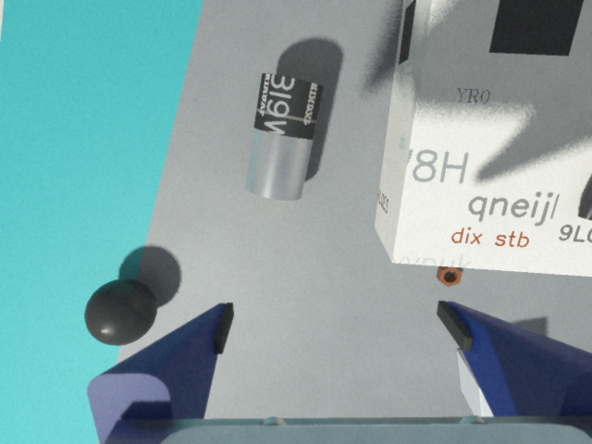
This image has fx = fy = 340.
1. Under 20 centimetres from my fingertips to the nut? (Y/N)
Y
2. What is the remaining forward travel for the fingers to reach the ball? No need to be exact. Write numbers in words.
eight centimetres
3. Give the depth of the battery relative to the camera. No need to be exact. Write numbers in words.
seventeen centimetres
4. how far from the box located at (489, 137) are the gripper tips right now
No need to be exact. Write numbers in words.
ten centimetres
